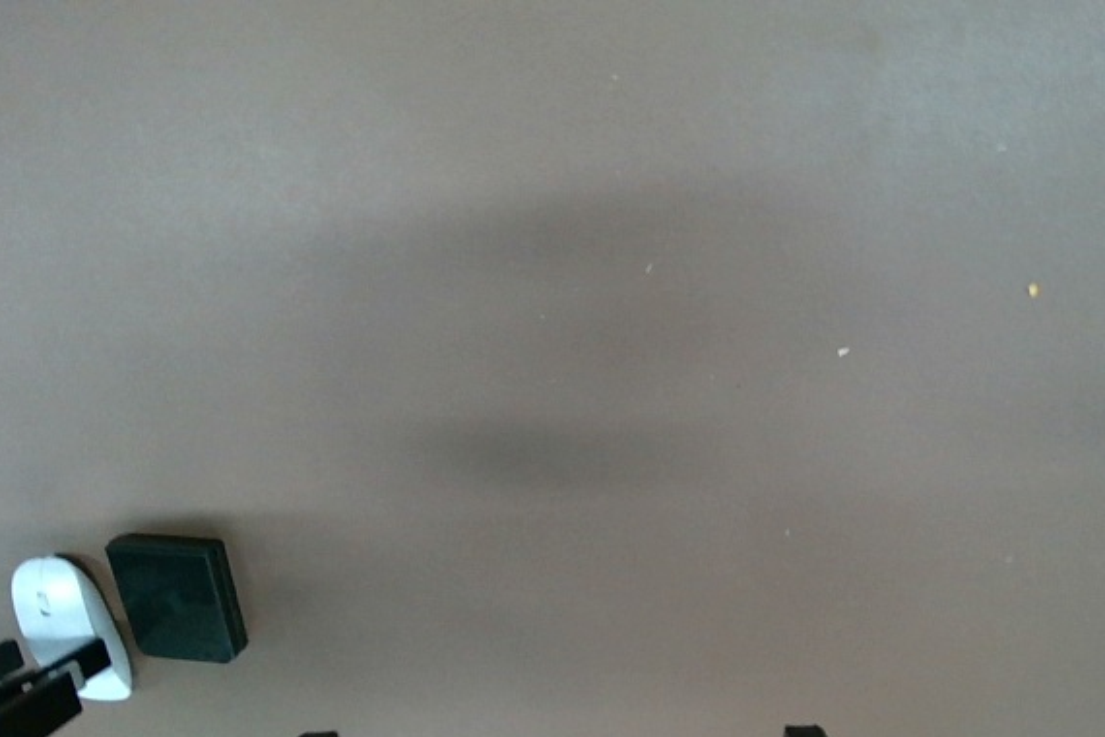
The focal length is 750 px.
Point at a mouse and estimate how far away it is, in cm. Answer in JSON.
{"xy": [66, 621], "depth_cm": 49.4}
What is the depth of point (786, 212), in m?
0.334
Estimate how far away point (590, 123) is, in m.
0.335
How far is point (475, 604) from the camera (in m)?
0.453
